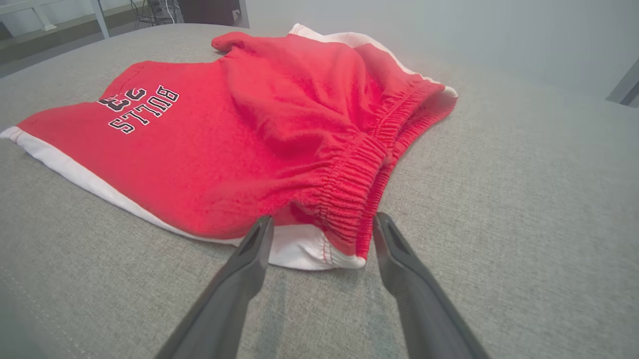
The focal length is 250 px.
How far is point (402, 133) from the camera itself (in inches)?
7.05

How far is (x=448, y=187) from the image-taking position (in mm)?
160

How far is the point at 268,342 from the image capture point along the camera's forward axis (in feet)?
0.379

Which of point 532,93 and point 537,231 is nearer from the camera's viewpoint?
point 537,231

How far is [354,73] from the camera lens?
0.223 metres

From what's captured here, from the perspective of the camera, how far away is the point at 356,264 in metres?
0.121

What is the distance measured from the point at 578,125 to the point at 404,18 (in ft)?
1.664

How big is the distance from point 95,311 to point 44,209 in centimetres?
10.4

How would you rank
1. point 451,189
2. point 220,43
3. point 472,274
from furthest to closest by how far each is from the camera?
point 220,43, point 451,189, point 472,274

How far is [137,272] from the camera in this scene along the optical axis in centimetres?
14.0

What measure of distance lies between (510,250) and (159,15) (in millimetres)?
1585

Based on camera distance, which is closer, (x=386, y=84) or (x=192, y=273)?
(x=192, y=273)

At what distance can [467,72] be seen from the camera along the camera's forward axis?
11.68 inches

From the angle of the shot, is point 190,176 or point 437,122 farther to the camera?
point 437,122

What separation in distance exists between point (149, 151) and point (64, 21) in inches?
85.96

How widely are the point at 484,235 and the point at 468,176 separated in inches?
1.80

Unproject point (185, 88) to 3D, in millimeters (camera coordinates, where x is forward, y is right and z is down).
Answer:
(223, -124, -103)

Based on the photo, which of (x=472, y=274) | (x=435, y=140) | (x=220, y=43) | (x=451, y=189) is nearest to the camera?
(x=472, y=274)

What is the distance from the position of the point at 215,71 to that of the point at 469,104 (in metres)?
0.247

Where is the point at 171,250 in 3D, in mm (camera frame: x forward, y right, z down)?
(145, -88, 30)

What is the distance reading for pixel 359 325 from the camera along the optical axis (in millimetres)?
116

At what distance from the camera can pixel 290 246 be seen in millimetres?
127

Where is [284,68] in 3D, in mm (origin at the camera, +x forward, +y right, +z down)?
(237, -34, -127)
